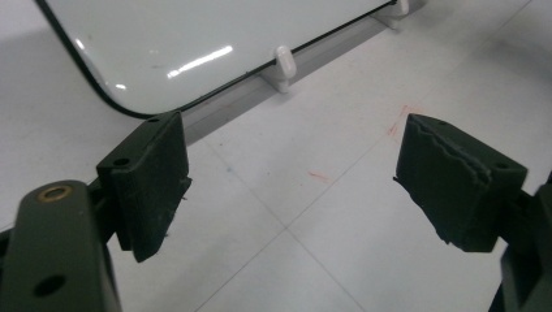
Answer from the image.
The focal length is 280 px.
how far is it pixel (x=42, y=169) to pixel (x=224, y=55)
Give it in millimeters. Format: JSON
Answer:
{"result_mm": 125}
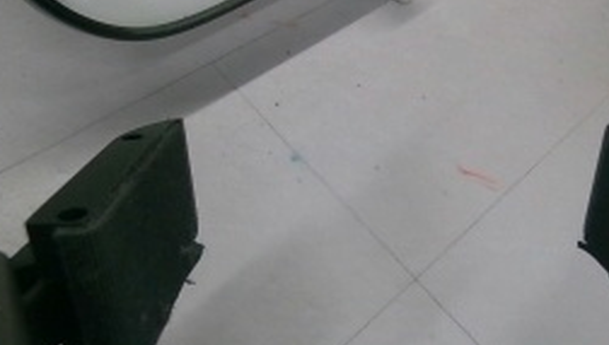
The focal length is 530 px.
how far is it pixel (x=269, y=124) to pixel (x=283, y=15)
Give it in millimeters. Format: JSON
Answer:
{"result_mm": 46}
